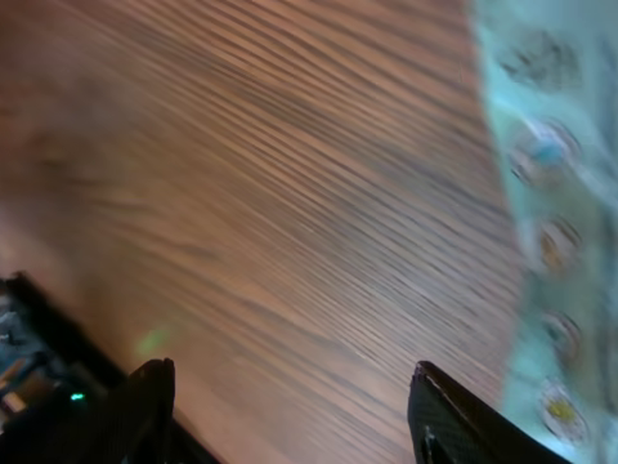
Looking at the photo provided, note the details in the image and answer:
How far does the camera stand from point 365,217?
0.479ft

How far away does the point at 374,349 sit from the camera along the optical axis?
6.78 inches

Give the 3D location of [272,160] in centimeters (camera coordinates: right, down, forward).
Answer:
(-1.4, -2.7, 15.7)

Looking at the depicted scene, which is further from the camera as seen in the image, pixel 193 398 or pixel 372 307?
pixel 193 398

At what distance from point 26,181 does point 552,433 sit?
34.5 cm

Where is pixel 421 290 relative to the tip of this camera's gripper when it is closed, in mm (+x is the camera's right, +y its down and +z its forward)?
(43, -14, 52)

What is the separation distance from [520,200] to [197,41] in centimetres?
12.2

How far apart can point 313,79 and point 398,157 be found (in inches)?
1.46

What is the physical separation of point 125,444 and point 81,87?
19.5 cm

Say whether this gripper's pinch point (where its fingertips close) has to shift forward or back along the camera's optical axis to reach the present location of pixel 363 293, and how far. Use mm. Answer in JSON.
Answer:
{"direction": "forward", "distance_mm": 67}

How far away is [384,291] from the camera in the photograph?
0.511ft

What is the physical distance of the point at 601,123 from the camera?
0.323 feet

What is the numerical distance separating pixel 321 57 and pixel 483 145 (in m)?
0.055

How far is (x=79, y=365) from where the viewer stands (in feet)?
1.141

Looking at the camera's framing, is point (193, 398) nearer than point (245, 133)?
No

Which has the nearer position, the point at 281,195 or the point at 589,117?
the point at 589,117

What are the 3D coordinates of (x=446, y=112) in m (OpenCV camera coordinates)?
(0.037, -0.033, 0.116)

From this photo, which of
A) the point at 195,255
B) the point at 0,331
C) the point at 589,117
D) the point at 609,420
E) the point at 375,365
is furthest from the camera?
the point at 0,331

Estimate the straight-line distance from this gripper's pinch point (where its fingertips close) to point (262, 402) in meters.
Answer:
0.164

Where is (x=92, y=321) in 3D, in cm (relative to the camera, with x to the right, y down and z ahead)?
(-18.5, 7.6, 34.6)

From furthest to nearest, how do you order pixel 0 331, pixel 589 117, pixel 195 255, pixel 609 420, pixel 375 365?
1. pixel 0 331
2. pixel 195 255
3. pixel 375 365
4. pixel 609 420
5. pixel 589 117

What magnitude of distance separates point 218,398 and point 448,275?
19.7 cm

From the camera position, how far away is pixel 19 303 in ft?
1.269

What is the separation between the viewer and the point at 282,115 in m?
0.146

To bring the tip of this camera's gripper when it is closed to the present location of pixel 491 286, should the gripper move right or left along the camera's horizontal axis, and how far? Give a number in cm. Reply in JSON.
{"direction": "right", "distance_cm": 6.1}

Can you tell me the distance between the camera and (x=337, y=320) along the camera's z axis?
17.6 cm

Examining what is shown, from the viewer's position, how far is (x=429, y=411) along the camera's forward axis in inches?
3.28
